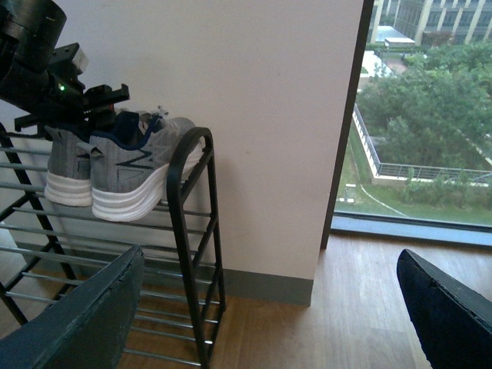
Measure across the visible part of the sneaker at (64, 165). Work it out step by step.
True span ≈ 5.5 cm
Opposite edges: (48, 165), (89, 165)
Span in the image = 89 - 48 = 41 px
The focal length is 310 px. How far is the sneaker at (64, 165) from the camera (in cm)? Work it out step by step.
Depth = focal length × true span / span in the image = 310 × 5.5 / 41 = 41.6 cm
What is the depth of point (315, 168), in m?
0.62
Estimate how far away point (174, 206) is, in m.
0.39
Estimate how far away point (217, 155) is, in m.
0.62
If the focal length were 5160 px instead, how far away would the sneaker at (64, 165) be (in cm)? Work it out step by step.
Depth = focal length × true span / span in the image = 5160 × 5.5 / 41 = 692.2 cm
